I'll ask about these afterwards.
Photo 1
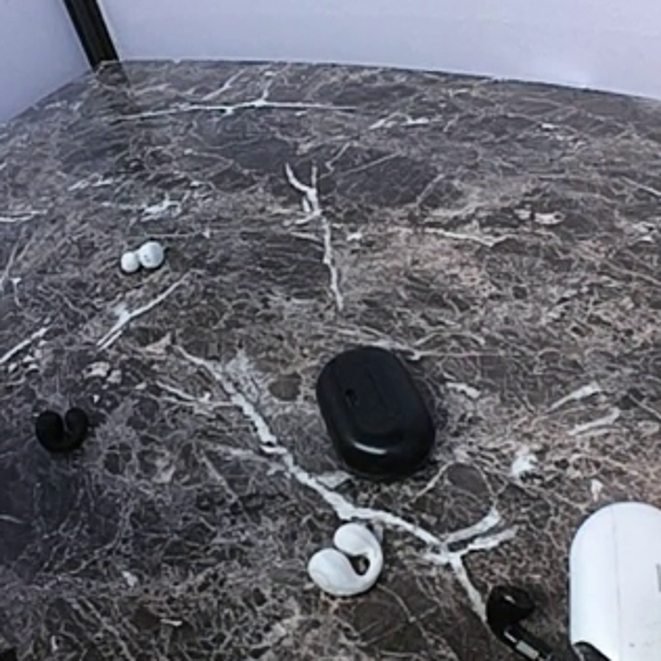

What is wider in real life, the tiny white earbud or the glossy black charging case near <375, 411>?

the glossy black charging case

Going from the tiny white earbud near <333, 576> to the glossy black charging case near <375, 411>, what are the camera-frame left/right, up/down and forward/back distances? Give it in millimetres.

right 18 mm, up 53 mm, forward 36 mm

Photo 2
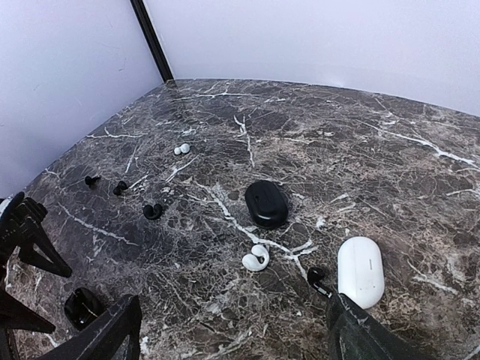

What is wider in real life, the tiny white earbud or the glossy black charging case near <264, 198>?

the glossy black charging case

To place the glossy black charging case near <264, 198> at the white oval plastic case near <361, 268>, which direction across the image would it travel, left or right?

right

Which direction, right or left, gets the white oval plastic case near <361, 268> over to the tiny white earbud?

left

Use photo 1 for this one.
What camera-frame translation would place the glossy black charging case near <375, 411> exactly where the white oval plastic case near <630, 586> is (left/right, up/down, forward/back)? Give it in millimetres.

right 68 mm, down 46 mm, back 84 mm

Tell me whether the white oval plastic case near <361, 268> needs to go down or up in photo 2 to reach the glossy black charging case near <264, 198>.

up

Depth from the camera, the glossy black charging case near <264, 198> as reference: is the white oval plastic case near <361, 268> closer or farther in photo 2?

closer

